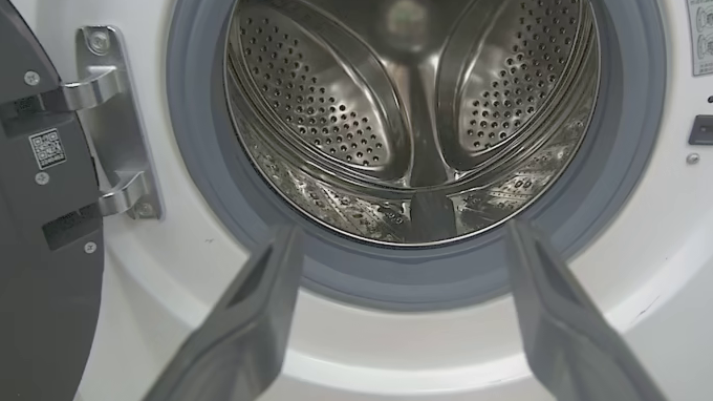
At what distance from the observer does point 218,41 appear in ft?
1.17

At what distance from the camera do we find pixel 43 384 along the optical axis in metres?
0.36

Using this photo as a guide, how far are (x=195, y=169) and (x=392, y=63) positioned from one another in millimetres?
415

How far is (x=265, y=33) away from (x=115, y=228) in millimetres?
419

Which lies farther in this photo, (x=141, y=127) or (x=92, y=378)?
(x=92, y=378)

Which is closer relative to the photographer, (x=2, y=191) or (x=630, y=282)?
(x=2, y=191)

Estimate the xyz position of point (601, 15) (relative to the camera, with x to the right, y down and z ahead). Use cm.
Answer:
(16.6, -12.7, 33.6)

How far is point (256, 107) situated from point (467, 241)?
431mm

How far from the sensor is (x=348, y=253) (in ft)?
1.56

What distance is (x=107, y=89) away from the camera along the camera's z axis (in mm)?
354

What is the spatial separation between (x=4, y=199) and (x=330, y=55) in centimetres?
50.7

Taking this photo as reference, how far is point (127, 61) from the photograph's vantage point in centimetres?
35.9

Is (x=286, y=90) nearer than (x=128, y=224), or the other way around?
(x=128, y=224)

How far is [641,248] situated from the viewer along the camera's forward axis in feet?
1.30

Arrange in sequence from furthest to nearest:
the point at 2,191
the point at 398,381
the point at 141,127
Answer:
the point at 398,381
the point at 141,127
the point at 2,191

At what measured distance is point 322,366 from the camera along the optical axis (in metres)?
0.48

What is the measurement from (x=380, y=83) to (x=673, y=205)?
18.30 inches

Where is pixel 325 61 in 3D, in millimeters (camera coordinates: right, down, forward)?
(-44, -200, 753)

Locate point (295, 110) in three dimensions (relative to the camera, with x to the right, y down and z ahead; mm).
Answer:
(-92, -135, 794)

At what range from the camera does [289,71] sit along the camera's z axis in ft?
2.53

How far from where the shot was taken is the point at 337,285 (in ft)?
1.45

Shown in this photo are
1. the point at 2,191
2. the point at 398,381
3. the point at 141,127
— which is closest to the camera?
the point at 2,191

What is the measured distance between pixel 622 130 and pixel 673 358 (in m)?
0.23
